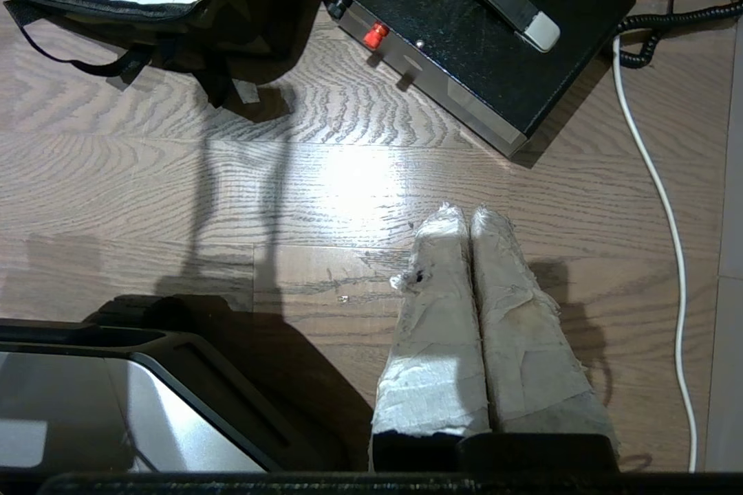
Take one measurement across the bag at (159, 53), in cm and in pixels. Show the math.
Real size ≈ 33.3 cm
Opposite edges: (41, 53), (300, 53)
Size in pixels = 300 − 41 = 259 px
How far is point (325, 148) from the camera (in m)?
0.570
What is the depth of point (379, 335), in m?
0.579
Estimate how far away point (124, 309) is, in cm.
47.4
